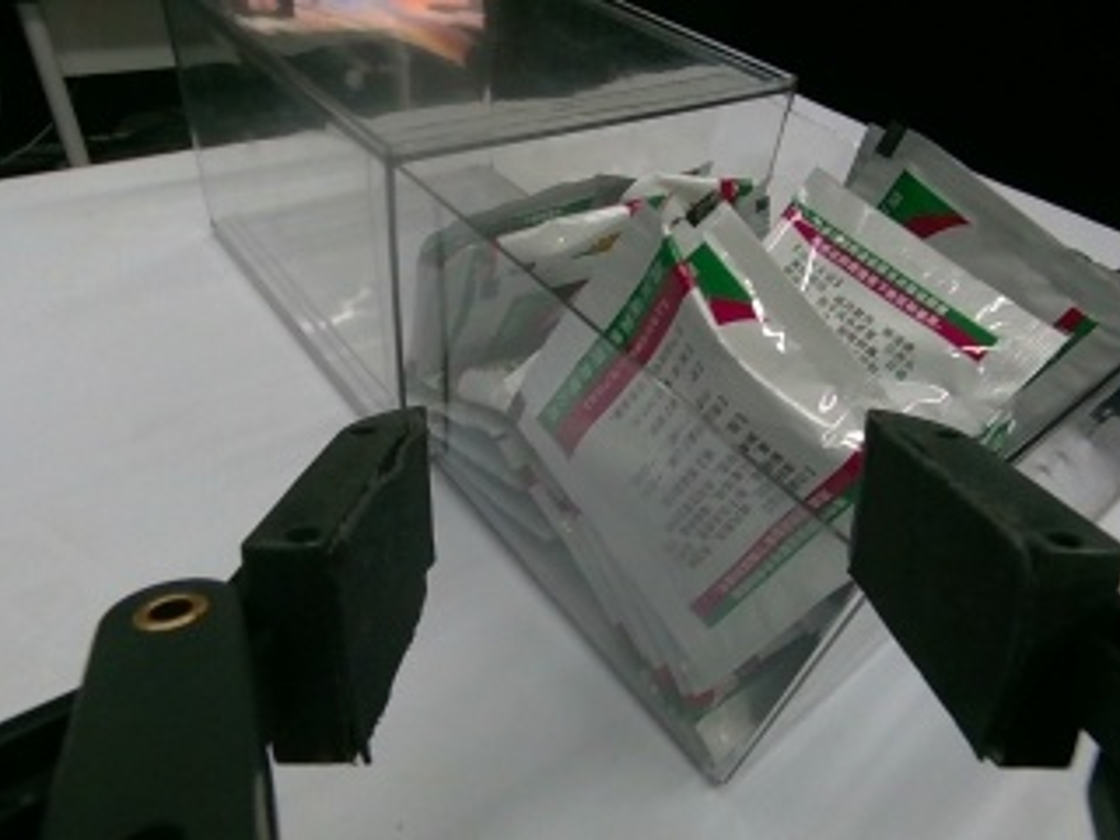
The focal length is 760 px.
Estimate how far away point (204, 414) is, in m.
0.265
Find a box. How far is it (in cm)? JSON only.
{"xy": [407, 131], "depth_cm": 19.2}
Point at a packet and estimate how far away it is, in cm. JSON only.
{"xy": [953, 344], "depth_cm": 17.2}
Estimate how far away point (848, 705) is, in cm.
20.8
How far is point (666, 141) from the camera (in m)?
0.238
